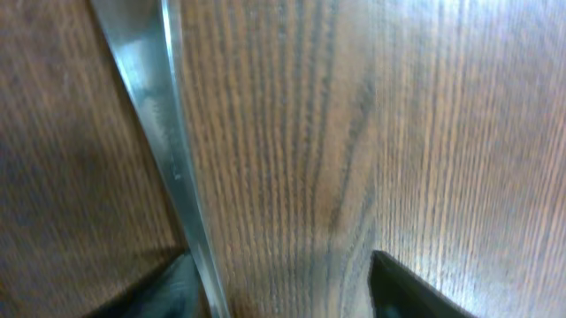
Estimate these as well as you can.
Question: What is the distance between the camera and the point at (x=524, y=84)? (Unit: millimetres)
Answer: 92

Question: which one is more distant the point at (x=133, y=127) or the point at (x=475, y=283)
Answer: point at (x=475, y=283)

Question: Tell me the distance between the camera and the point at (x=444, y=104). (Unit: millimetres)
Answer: 92

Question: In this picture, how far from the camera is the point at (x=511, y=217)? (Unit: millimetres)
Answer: 108

